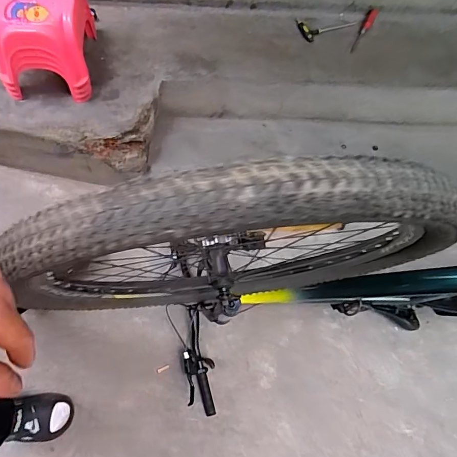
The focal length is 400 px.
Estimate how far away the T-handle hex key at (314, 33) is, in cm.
136.2
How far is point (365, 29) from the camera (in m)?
1.373
